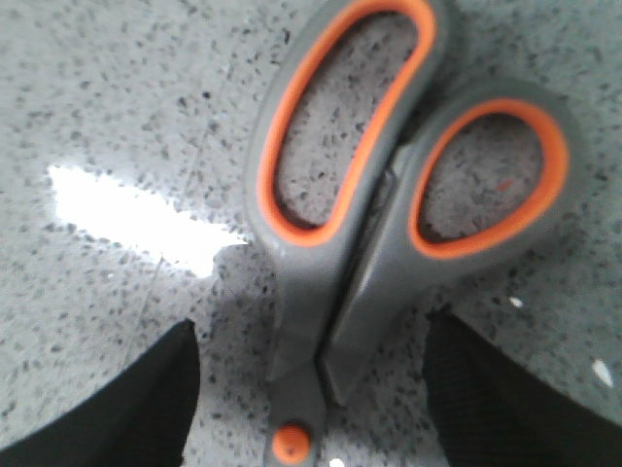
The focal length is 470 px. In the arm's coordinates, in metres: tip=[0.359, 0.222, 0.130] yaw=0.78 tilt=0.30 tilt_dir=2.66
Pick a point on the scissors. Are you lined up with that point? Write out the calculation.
Scissors: at (340, 243)
Where the gripper would land: (319, 343)
Gap right in the picture: about 0.006 m
Gap up in the picture: about 0.026 m
Picture right, in the arm's axes = (cos(yaw), sin(yaw)) = (cos(0.78), sin(0.78)) = (0.711, 0.703)
Picture up, in the arm's axes = (-sin(yaw), cos(yaw)) = (-0.703, 0.711)
Move = gap right * picture right + gap up * picture up = 0.006 * (0.711, 0.703) + 0.026 * (-0.703, 0.711) = (-0.014, 0.023) m
New position = tip + move = (0.359, 0.222) + (-0.014, 0.023) = (0.345, 0.245) m
Distance to move = sqrt((-0.014)^2 + 0.023^2) = 0.027 m
Lined up (within 0.02 m)? 0.027 >= 0.02, so no
